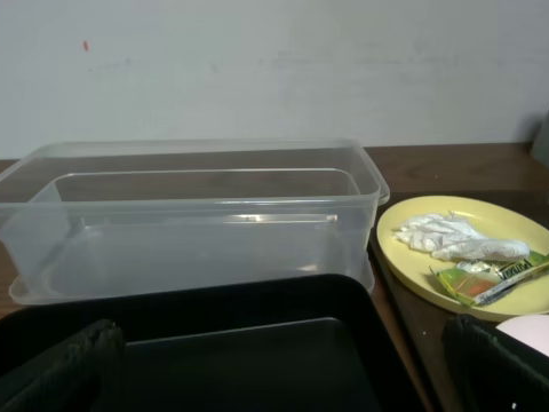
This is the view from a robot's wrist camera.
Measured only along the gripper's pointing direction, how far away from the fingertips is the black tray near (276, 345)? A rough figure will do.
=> Looks like 14 centimetres.
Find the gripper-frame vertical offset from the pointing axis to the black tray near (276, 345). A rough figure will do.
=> Go 15 centimetres down.
